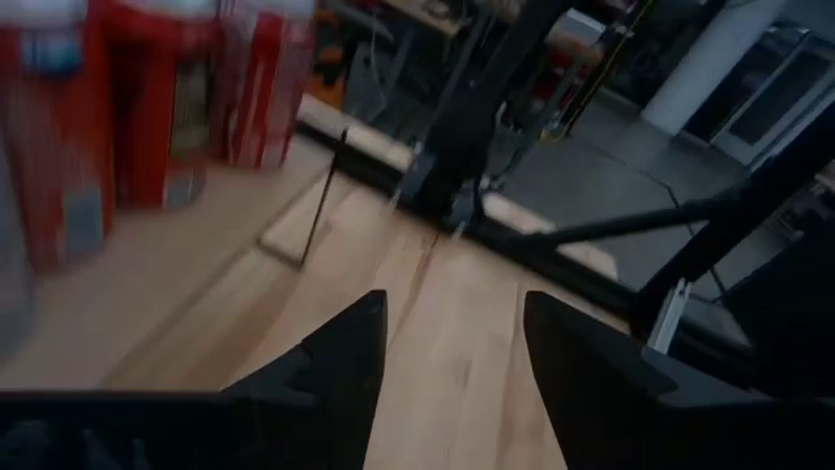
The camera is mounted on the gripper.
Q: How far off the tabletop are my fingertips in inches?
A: 10.9
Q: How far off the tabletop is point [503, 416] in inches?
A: 0.0
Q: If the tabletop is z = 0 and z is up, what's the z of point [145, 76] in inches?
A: 9.5
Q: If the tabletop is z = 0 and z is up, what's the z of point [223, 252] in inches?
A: 5.9
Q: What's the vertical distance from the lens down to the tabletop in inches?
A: 13.8
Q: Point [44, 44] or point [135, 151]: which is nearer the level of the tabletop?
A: point [135, 151]
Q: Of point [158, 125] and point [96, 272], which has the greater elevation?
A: point [158, 125]
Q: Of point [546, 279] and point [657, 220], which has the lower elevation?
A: point [546, 279]
